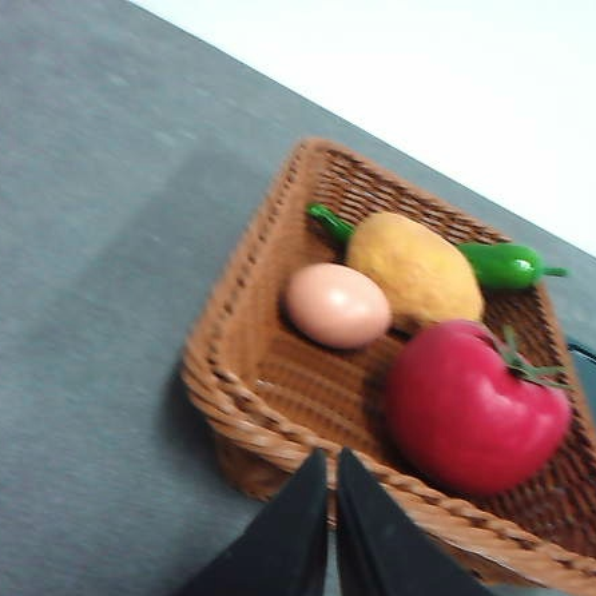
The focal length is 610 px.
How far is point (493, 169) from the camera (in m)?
0.73
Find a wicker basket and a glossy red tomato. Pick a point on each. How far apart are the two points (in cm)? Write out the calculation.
Wicker basket: at (275, 394), depth ~ 28.7 cm
Glossy red tomato: at (477, 428), depth ~ 25.0 cm
Gap across the image ~ 8.7 cm
Depth gap = 28.7 - 25.0 = 3.7 cm
Total distance = sqrt(gap across the image**2 + depth gap**2) = sqrt(8.7**2 + 3.7**2) = 9.5 cm
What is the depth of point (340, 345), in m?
0.32
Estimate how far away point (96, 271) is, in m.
0.30
